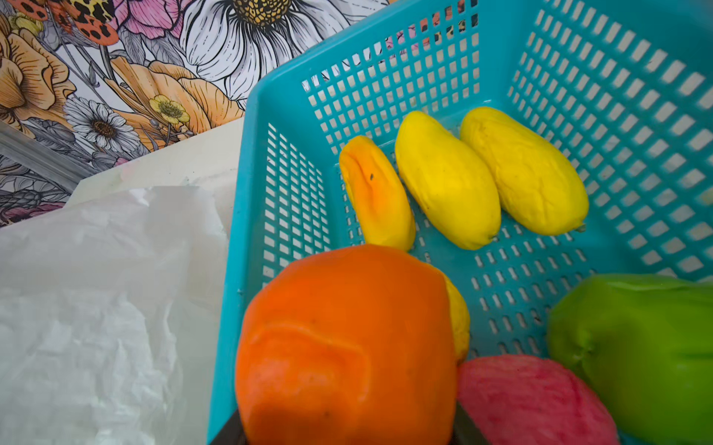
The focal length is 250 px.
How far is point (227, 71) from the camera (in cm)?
40.5
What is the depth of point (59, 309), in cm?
13.8
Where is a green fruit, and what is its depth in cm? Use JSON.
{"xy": [635, 355], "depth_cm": 10.6}
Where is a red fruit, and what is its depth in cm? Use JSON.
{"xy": [531, 401], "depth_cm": 11.8}
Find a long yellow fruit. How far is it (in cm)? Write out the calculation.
Location: (444, 180)
Edge pixels: (404, 118), (491, 238)
Apparent size = √((491 − 404)² + (238 − 118)²) = 148 px
Physical size ≈ 11.4 cm
Depth = focal length × physical size / apparent size = 250 × 11.4 / 148 = 19.3 cm
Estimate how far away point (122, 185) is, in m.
0.484
